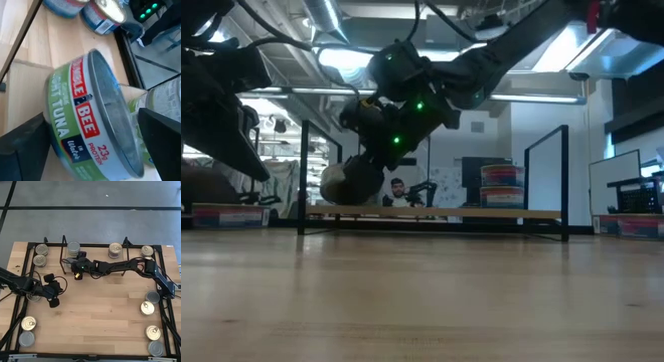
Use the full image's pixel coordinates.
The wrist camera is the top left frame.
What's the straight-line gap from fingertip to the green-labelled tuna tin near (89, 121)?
Roughly 32 millimetres.

